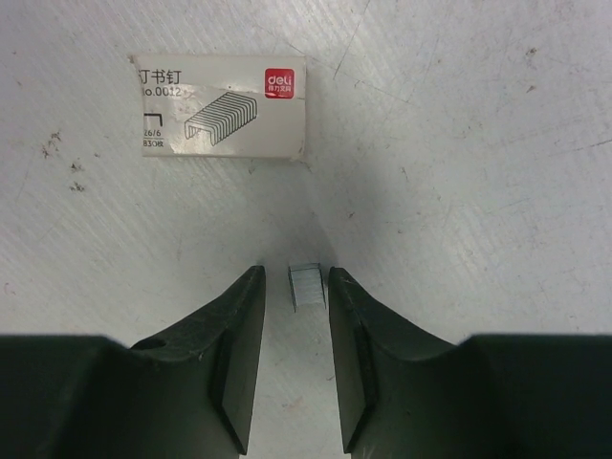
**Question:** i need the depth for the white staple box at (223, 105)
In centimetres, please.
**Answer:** ~11.1 centimeters

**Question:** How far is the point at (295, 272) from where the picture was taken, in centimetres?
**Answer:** ~14.9 centimeters

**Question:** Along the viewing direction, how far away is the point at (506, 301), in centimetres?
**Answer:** ~15.4 centimeters

